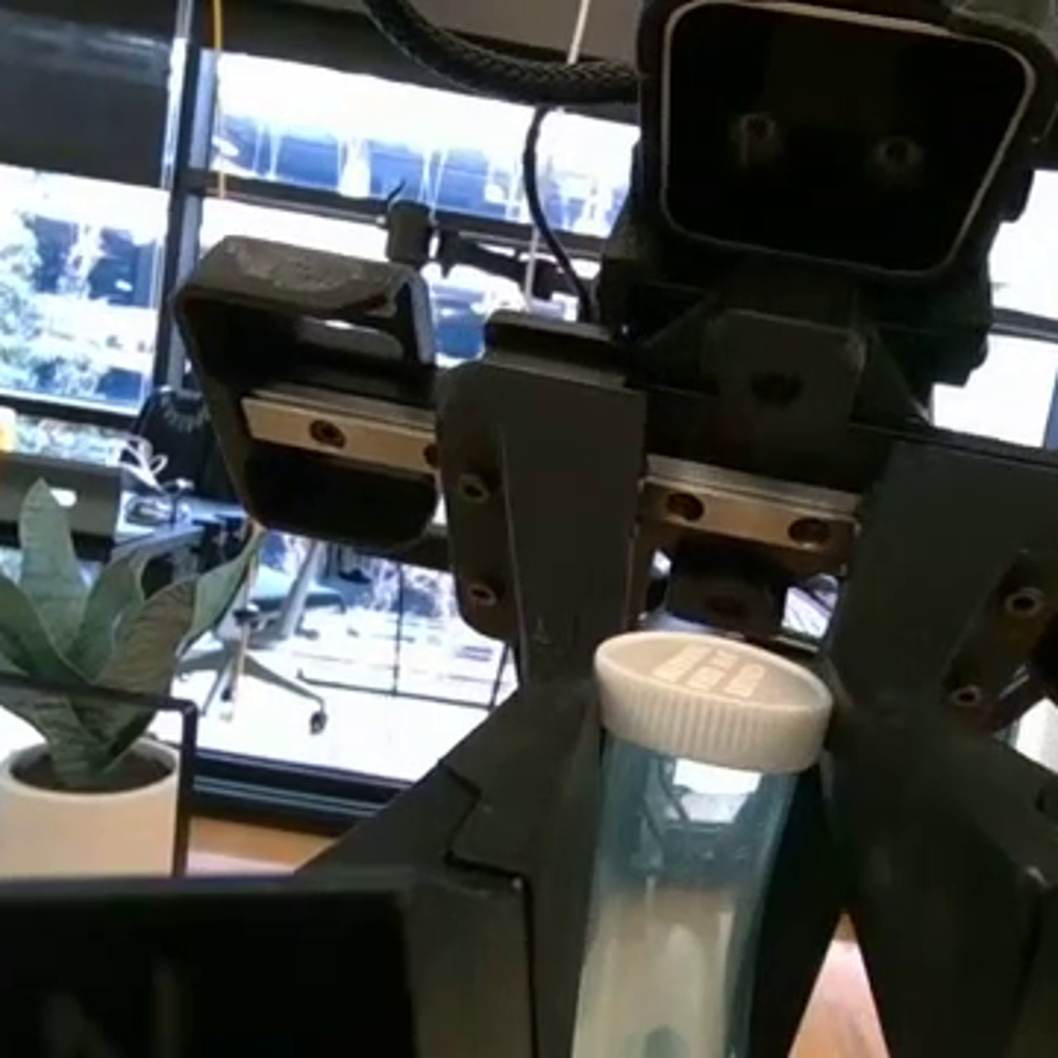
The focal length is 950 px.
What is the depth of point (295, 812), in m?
0.661
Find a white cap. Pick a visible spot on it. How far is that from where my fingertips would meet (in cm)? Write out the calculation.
Where the fingertips would meet: at (719, 704), depth ~ 11.0 cm
White cap: at (712, 703), depth ~ 9.3 cm
Ahead = object depth - fingertip depth = 9.3 - 11.0 = -1.7 cm
Right of the fingertips ~ -0.2 cm
Down from the fingertips ~ -0.3 cm
Straight-line distance = sqrt(ahead**2 + right**2 + down**2) = sqrt((-1.7)**2 + (-0.2)**2 + (-0.3)**2) = 1.7 cm
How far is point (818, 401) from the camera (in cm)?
13.6
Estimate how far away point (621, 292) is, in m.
0.140
